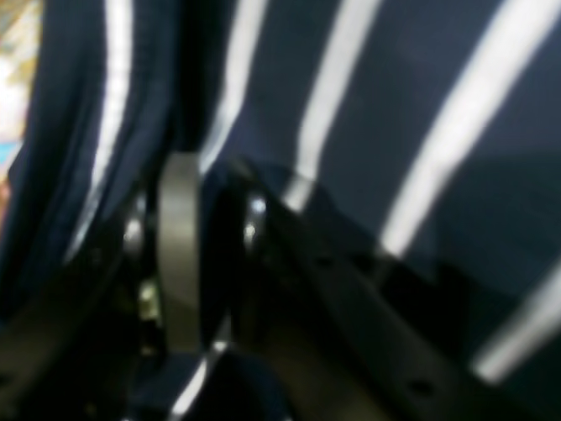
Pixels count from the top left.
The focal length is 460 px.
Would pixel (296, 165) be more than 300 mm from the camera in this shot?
No
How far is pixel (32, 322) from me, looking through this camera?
63 mm
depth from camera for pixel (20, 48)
195 mm
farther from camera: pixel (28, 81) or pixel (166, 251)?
Pixel (28, 81)
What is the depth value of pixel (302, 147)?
144 mm
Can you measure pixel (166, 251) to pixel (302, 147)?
65 mm
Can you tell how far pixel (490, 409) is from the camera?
57 mm
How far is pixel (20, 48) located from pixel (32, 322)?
181 mm
